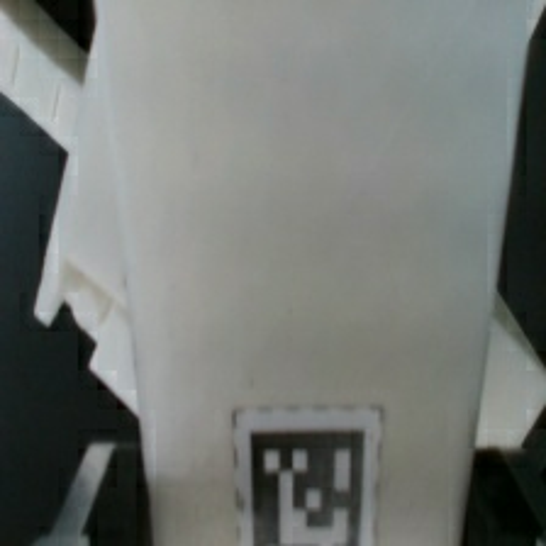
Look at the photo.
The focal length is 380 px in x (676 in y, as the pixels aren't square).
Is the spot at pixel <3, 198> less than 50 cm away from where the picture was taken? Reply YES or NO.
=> YES
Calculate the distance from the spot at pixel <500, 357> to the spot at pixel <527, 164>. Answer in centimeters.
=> Roughly 16.2 cm
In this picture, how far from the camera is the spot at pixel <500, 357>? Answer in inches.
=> Roughly 3.9 in
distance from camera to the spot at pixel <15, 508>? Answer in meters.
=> Roughly 0.277 m
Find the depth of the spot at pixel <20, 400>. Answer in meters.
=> Roughly 0.257 m
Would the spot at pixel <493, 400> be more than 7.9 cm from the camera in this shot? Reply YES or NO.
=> YES
